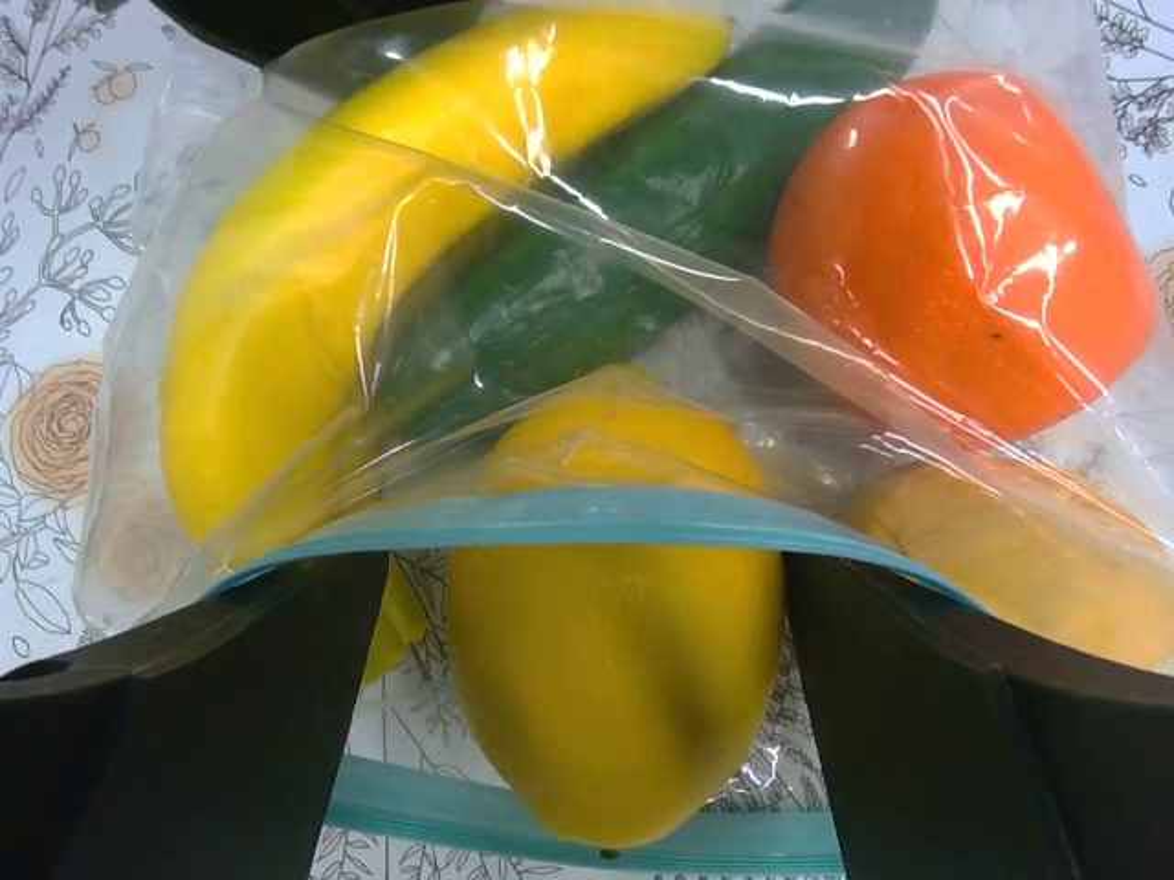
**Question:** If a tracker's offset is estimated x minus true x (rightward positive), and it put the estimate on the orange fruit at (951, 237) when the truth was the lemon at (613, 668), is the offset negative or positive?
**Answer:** positive

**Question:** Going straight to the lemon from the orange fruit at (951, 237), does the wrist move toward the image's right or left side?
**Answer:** left

